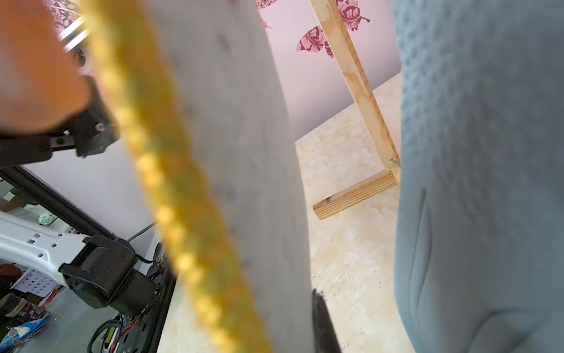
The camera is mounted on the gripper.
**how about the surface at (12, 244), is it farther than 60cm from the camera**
no

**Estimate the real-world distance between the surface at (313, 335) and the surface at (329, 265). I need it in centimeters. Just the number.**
28.4

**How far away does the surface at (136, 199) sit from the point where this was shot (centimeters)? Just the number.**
77.6

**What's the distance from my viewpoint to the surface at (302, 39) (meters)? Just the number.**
0.611

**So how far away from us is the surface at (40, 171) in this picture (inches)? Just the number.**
28.0

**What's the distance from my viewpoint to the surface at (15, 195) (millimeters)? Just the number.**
712

